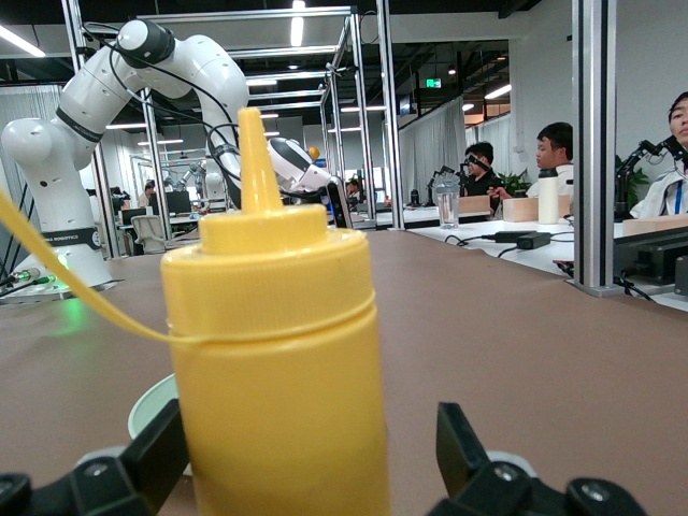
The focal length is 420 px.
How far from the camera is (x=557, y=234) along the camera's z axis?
4.139ft

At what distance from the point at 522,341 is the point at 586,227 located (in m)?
0.26

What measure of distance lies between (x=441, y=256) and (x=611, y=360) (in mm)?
647

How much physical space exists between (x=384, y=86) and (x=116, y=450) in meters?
1.65

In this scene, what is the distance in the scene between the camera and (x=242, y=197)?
0.12 meters

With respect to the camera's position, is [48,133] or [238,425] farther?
[48,133]

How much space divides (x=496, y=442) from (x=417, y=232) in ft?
4.47

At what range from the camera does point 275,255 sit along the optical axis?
0.331 ft

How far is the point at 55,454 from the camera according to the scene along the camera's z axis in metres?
0.32

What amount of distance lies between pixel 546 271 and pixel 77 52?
1.81 m

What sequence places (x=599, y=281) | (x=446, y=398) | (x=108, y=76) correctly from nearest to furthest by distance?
(x=446, y=398)
(x=599, y=281)
(x=108, y=76)

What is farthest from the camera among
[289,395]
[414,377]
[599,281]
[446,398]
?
[599,281]

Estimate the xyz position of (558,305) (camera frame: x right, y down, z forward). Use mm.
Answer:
(288, 63, 564)

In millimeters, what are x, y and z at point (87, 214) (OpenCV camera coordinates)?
(-630, -110, 1003)

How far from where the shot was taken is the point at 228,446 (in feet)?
0.35

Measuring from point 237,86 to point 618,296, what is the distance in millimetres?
770

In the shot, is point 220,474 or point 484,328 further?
point 484,328

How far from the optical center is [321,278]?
4.07 inches

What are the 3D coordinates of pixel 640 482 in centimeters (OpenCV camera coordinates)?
(16.8, 12.7, 23.6)

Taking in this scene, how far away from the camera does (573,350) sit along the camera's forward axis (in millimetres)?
419

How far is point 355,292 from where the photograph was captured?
0.11 m

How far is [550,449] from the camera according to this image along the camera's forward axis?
27.1 cm

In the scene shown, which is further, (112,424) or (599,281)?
(599,281)
